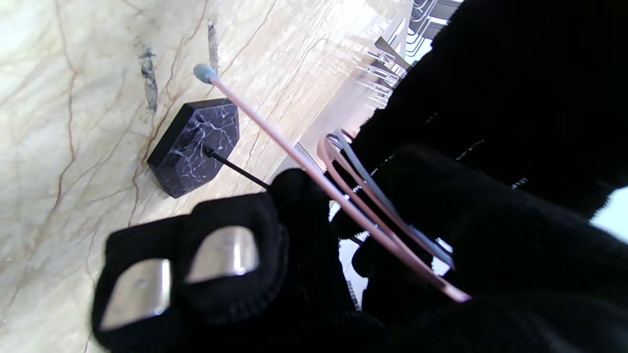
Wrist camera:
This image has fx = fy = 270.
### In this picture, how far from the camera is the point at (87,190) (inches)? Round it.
6 in

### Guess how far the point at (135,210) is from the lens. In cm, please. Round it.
21 cm

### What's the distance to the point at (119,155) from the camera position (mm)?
170 mm

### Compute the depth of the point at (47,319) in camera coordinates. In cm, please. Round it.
19 cm

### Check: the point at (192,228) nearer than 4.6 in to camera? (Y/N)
Y

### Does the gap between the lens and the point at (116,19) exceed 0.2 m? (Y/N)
N

